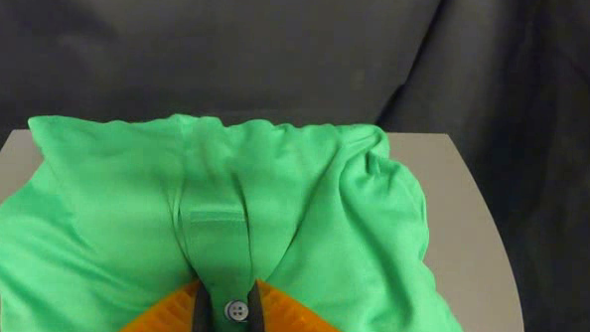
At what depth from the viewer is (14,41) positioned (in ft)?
1.346

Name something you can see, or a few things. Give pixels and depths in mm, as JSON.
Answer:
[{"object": "green shirt", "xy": [102, 231], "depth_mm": 134}, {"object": "grey table", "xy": [472, 219], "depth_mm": 216}]

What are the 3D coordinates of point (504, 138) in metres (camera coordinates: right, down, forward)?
(0.492, -0.064, 0.640)

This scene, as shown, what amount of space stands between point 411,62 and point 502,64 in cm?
23.3

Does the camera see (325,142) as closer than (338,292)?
No

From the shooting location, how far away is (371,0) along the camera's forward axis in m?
0.584

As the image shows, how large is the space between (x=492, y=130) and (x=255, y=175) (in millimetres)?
691

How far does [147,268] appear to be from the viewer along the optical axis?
0.441 ft

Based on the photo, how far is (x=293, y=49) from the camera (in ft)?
2.121

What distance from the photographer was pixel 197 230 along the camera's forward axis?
0.498 ft

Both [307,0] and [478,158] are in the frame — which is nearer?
[307,0]

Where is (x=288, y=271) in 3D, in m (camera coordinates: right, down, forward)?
(-0.001, 0.059, 0.151)

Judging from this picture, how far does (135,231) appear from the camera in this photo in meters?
0.141

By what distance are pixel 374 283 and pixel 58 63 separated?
683 millimetres

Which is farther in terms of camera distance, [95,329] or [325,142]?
[325,142]

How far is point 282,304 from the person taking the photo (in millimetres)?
124

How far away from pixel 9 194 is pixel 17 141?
0.200ft

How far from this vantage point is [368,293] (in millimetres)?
142
